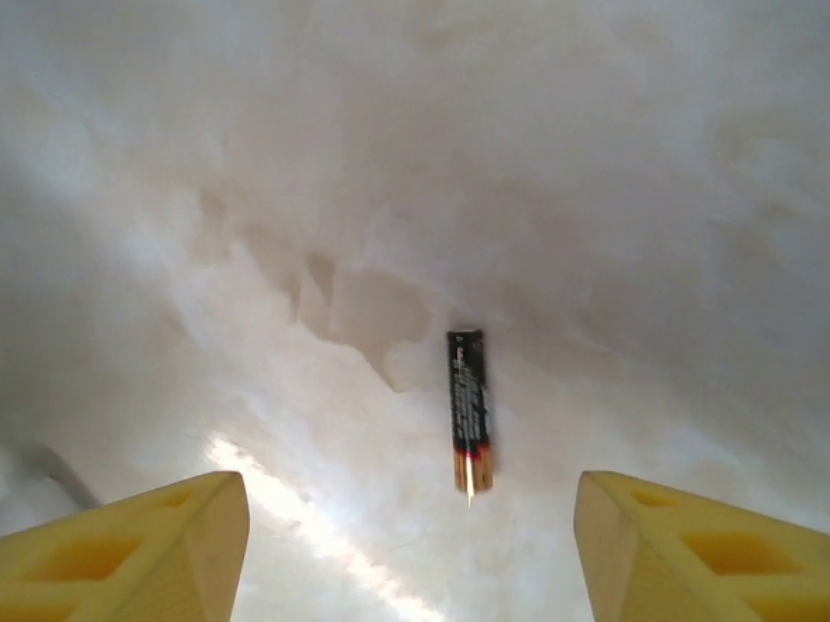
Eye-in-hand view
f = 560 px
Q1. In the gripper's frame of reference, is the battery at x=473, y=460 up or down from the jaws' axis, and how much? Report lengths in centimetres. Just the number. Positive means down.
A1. 3.7

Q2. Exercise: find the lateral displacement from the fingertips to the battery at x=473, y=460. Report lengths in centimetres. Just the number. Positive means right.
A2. 1.7

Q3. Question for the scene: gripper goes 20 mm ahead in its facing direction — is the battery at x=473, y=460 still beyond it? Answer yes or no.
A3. yes

